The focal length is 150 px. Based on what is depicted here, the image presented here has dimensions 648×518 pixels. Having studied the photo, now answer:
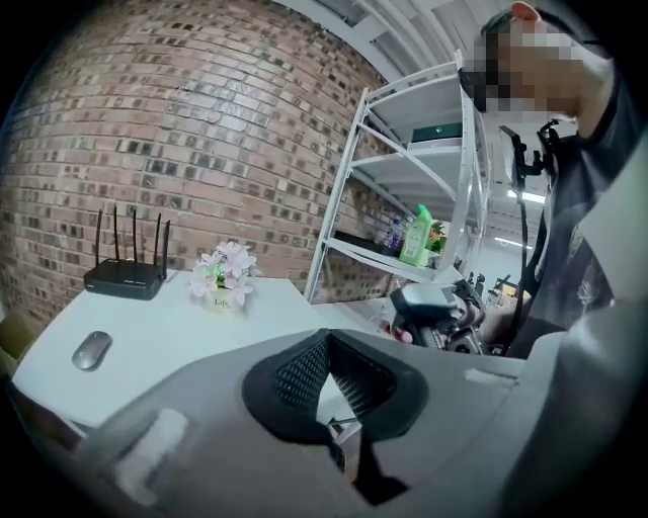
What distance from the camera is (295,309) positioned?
1.790ft

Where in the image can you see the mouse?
(92, 350)

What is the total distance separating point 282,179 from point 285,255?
37.1 cm

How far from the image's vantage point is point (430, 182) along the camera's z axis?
0.62 metres

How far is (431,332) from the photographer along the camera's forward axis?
15.7cm

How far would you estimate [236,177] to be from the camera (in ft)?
1.77

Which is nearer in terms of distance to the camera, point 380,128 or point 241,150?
point 241,150

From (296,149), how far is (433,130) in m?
0.61

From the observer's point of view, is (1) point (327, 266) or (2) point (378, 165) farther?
(1) point (327, 266)

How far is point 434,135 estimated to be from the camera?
0.44 meters

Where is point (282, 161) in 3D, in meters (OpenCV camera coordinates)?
(-0.205, -0.426, 0.625)

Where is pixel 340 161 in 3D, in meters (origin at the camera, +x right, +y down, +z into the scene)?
(0.070, -0.496, 0.743)

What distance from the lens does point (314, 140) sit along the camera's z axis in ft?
2.19

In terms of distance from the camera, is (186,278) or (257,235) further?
(257,235)

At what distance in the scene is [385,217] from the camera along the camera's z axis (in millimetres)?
1144

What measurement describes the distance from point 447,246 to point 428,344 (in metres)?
0.30

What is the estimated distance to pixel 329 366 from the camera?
3.80 inches

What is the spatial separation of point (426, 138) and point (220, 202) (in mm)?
882
